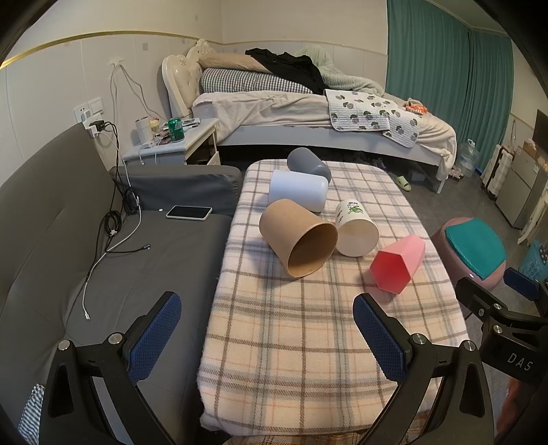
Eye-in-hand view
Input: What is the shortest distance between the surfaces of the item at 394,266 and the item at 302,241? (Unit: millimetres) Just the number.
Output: 60
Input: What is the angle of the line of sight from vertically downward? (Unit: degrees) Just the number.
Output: 49
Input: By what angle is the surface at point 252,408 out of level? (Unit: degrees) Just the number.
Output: 0
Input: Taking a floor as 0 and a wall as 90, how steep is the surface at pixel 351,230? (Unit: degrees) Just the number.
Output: 80
